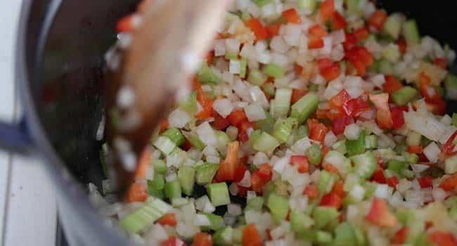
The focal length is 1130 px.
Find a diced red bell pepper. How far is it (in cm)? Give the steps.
Location: (381, 214)
Opposite edges: (372, 203), (392, 226)
Apparent span = √((392 − 372)² + (226 − 203)²) = 30 px
True span ≈ 1.3 cm
Depth = focal length × true span ÷ apparent span = 1130 × 1.3 ÷ 30 = 49.0 cm
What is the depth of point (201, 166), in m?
0.523
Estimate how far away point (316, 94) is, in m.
0.553
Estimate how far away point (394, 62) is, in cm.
57.4
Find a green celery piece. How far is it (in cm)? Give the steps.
Location: (145, 215)
Opposite edges: (122, 228), (166, 202)
Apparent span = √((166 − 122)² + (228 − 202)²) = 51 px
True span ≈ 2.2 cm
Depth = focal length × true span ÷ apparent span = 1130 × 2.2 ÷ 51 = 48.7 cm
